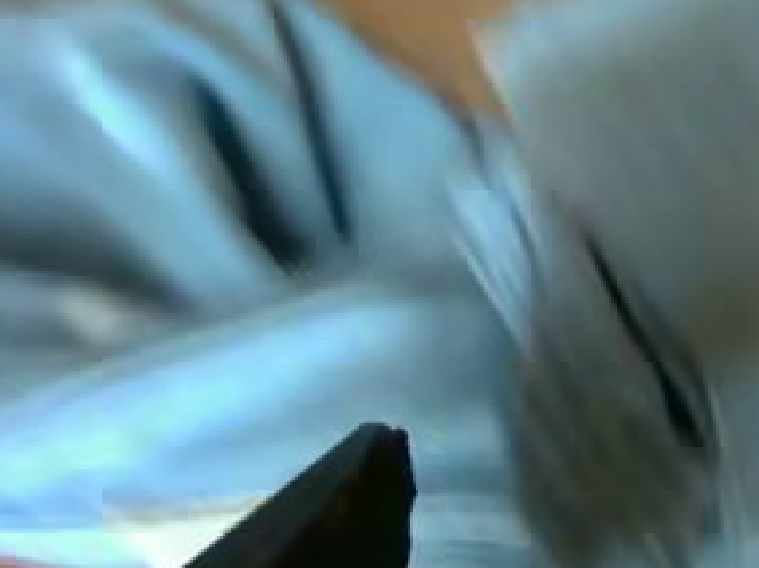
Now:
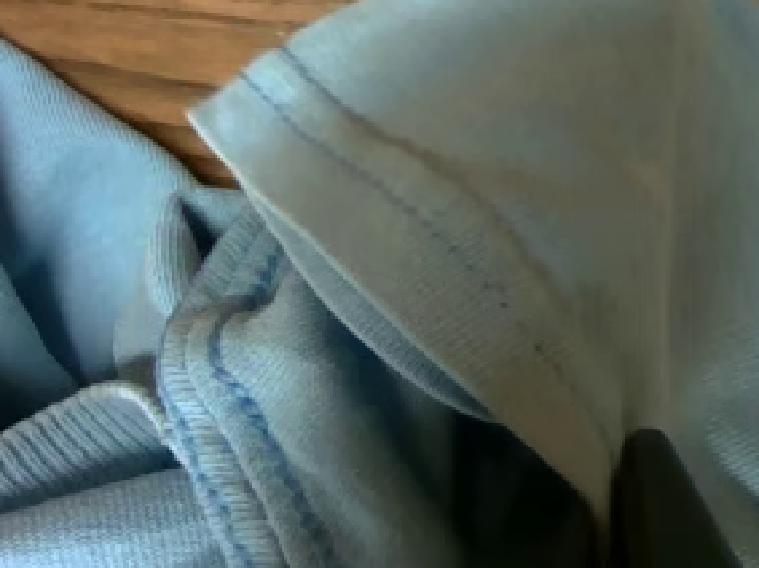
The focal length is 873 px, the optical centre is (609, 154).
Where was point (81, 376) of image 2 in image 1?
[364, 267]
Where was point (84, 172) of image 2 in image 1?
[379, 111]
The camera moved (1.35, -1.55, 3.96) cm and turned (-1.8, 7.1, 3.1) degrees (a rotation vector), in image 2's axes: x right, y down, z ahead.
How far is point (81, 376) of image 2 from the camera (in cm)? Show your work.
In image 1: (364, 267)
Lens distortion: small
With the camera's turn undone = (364, 267) rotated by (1.8, -7.1, -3.1) degrees = (250, 260)
Parallax in x = 250 − 81 = 169 px
Pixels from centre = 250 − 609 = -359 px
Depth = (focal length × move right − pixels from centre × move ahead) ÷ parallax = (873 × 1.35 − (-359) × 3.96) ÷ 169 = (1178.55 − (-1421.64)) ÷ 169 = 2600.19 ÷ 169 = 15.4 cm
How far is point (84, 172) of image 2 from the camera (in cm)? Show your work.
In image 1: (379, 111)
Lens distortion: small
With the camera's turn undone = (379, 111) rotated by (1.8, -7.1, -3.1) degrees = (255, 97)
Parallax in x = 255 − 84 = 171 px
Pixels from centre = 255 − 609 = -354 px
Depth = (focal length × move right − pixels from centre × move ahead) ÷ parallax = (873 × 1.35 − (-354) × 3.96) ÷ 171 = (1178.55 − (-1401.84)) ÷ 171 = 2580.39 ÷ 171 = 15.1 cm
